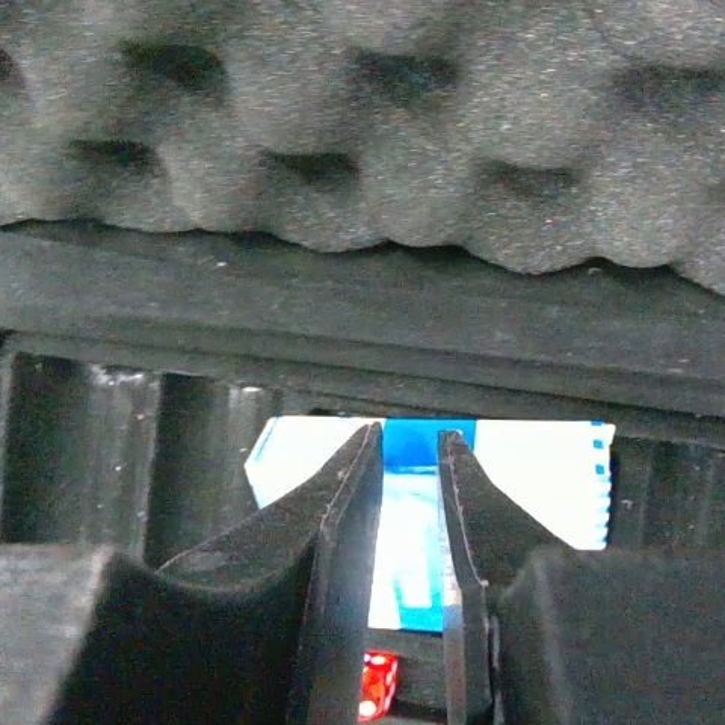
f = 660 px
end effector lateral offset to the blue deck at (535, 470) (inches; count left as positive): -1.2
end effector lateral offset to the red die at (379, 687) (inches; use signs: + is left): 0.4
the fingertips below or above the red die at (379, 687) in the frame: above
